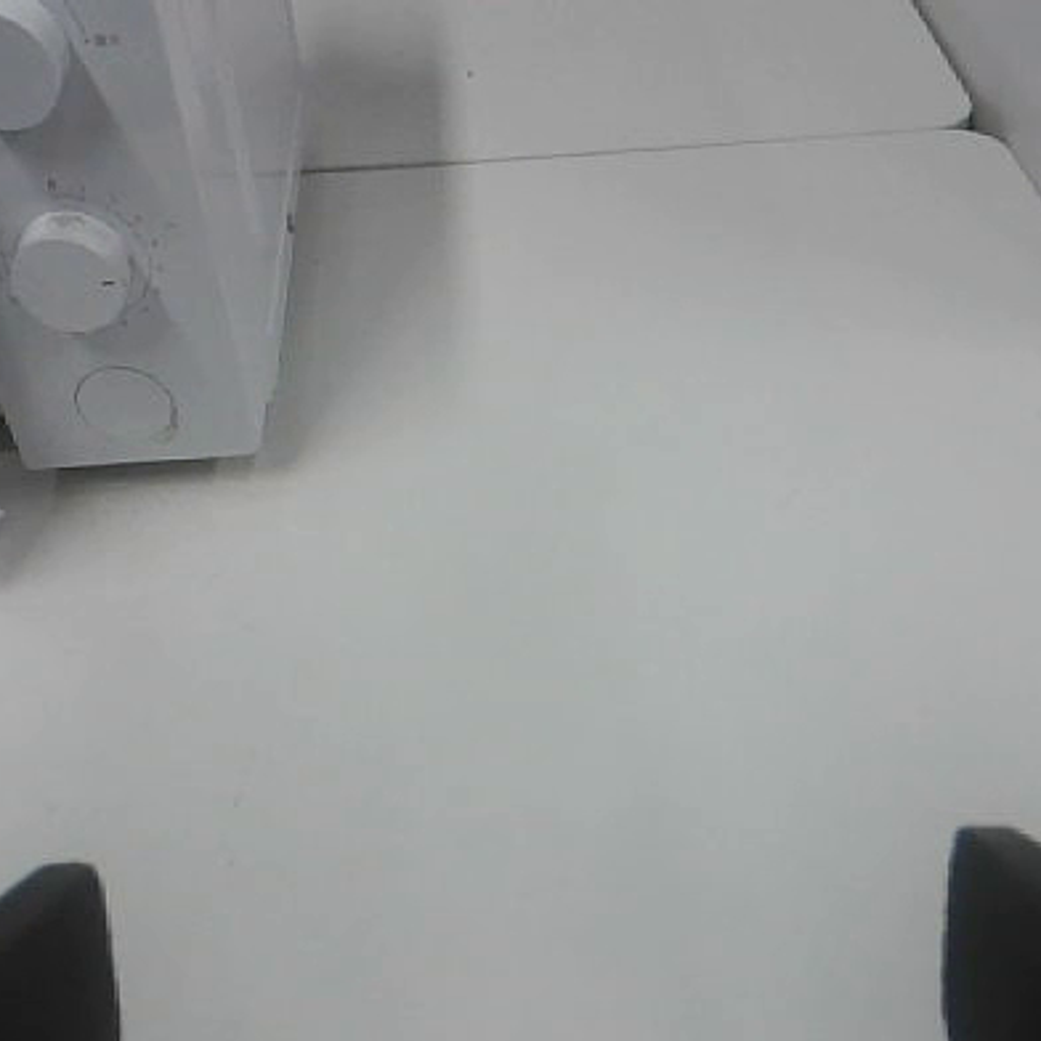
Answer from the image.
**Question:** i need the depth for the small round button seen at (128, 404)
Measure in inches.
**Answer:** Looks like 20 in.

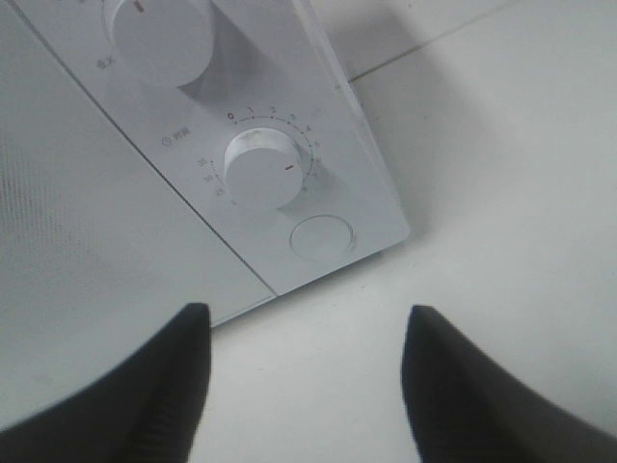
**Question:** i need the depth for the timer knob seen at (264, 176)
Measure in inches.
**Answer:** Looks like 9 in.

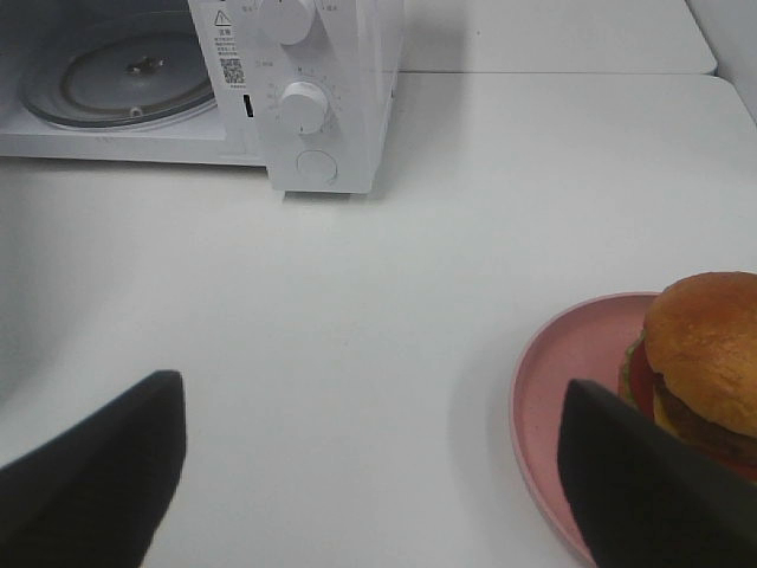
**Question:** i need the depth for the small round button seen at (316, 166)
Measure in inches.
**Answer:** Looks like 20 in.

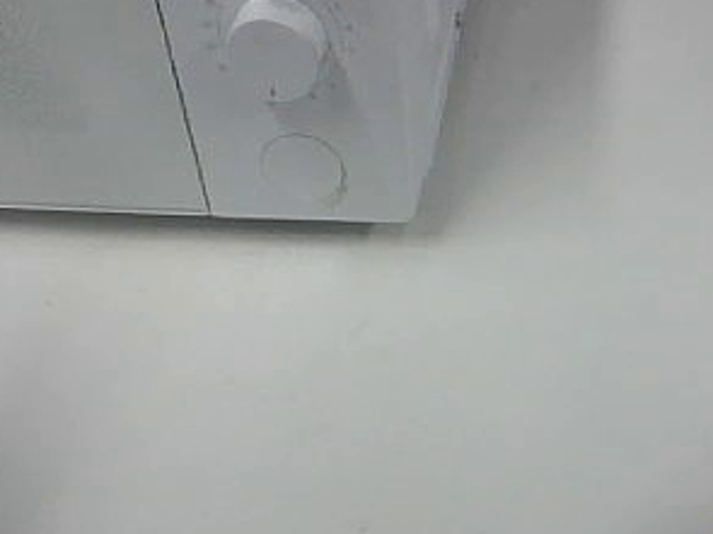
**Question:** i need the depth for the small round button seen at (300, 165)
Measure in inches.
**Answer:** Looks like 20 in.

